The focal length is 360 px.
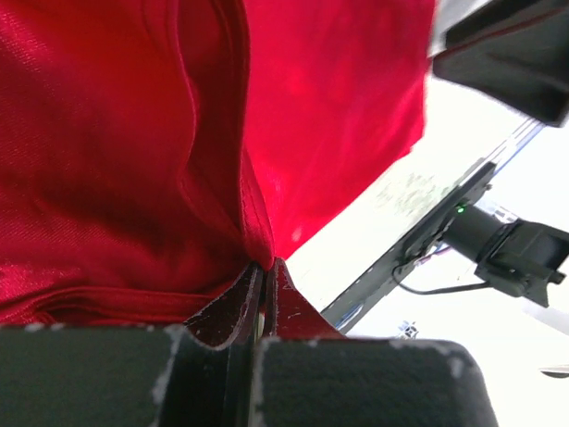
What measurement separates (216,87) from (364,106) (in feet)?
0.378

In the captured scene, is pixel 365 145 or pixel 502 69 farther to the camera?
pixel 365 145

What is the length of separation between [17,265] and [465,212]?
1.564 ft

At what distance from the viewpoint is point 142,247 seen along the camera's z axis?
0.141 meters

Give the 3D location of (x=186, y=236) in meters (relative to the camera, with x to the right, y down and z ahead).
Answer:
(-0.041, 0.010, 0.150)

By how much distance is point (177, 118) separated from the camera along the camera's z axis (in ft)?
0.394

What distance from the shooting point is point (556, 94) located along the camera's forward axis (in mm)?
194

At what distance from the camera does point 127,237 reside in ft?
0.445

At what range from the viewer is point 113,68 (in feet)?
0.340

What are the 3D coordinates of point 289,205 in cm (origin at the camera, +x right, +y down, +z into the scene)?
(0.3, -0.5, 22.6)

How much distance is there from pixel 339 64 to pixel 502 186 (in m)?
0.602

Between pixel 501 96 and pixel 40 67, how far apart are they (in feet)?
0.736

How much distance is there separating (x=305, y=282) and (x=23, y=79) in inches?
10.00

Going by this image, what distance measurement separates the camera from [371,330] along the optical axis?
594mm

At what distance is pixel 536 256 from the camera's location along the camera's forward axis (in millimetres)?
396

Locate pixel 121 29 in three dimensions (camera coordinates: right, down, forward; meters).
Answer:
(-0.045, -0.051, 0.100)

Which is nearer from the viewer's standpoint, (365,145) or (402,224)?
(365,145)

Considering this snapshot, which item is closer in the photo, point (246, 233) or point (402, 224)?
point (246, 233)

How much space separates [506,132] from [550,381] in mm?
750

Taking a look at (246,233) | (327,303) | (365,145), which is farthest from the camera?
(327,303)

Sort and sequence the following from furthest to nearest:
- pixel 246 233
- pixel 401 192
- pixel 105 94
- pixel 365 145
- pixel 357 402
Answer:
pixel 401 192, pixel 365 145, pixel 246 233, pixel 105 94, pixel 357 402

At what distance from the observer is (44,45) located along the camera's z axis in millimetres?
92

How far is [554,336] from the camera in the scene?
93.8 cm
